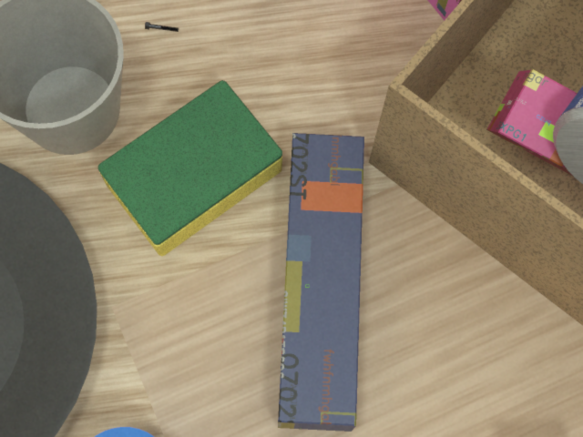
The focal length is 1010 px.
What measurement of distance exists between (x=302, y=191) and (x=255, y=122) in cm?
5.5

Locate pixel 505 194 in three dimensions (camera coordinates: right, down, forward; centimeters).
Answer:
(11.5, -1.3, 54.5)

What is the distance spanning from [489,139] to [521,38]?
7.7 centimetres

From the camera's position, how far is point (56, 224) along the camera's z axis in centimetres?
61.2

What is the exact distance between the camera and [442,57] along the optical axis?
59.0cm

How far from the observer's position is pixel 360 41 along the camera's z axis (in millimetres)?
675

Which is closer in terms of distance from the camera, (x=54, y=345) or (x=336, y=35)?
(x=54, y=345)

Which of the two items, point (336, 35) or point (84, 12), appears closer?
point (84, 12)

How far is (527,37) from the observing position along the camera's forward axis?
2.212 ft

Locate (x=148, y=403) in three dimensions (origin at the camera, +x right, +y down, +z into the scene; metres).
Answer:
(-0.085, 0.111, 0.604)

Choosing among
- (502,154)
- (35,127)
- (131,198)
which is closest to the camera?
(35,127)

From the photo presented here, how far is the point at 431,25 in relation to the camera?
0.680 m

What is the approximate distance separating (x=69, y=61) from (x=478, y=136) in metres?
0.270

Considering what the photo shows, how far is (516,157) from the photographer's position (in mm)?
649

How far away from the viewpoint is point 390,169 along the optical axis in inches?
24.94

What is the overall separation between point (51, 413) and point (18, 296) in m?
0.080

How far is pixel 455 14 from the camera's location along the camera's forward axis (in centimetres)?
54.8

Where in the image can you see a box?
[322,284]
